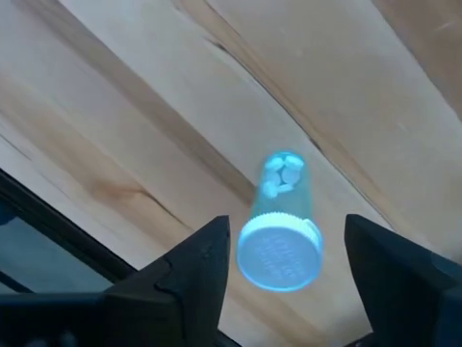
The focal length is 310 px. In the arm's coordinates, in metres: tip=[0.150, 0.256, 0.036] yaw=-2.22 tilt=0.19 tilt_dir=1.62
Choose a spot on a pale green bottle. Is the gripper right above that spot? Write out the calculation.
Pale green bottle: at (281, 226)
Spot straight below the gripper: (293, 226)
Error right in the picture ~ -0.003 m
Error up in the picture ~ 0.011 m
Picture right, in the arm's axes = (cos(yaw), sin(yaw)) = (cos(-2.22), sin(-2.22)) = (-0.605, -0.797)
Picture up, in the arm's axes = (-sin(yaw), cos(yaw)) = (0.797, -0.605)
Move = error right * picture right + error up * picture up = -0.003 * (-0.605, -0.797) + 0.011 * (0.797, -0.605) = (0.011, -0.004) m
Goal = tip + move = (0.150, 0.256) + (0.011, -0.004) = (0.161, 0.252) m
Length of the move = sqrt(0.011**2 + (-0.004)**2) = 0.012 m
Lined up (within 0.02 m)? 0.012 < 0.02, so yes
